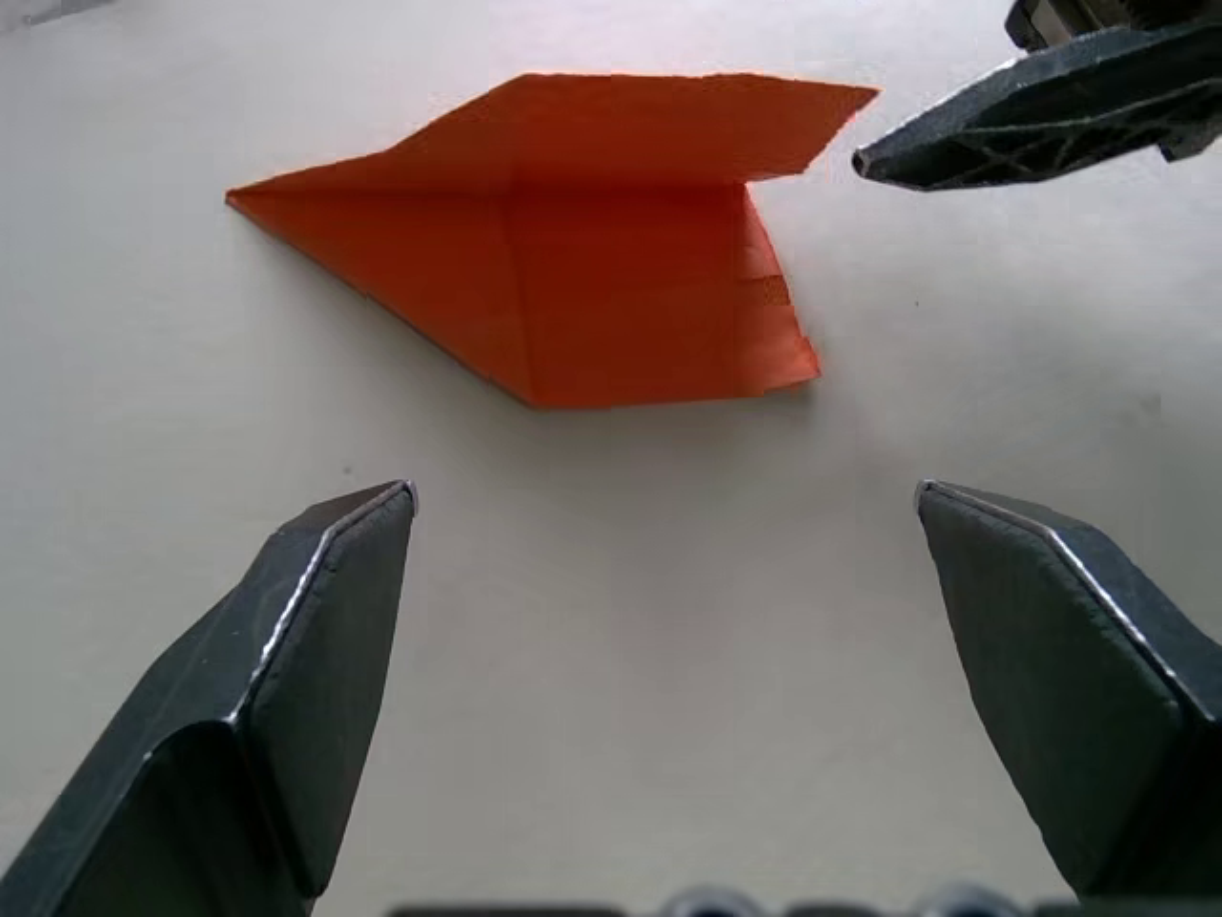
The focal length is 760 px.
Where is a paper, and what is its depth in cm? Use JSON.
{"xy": [482, 247], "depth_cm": 19.3}
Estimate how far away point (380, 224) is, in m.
0.191
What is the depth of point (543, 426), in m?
0.176
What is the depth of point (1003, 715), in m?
0.080
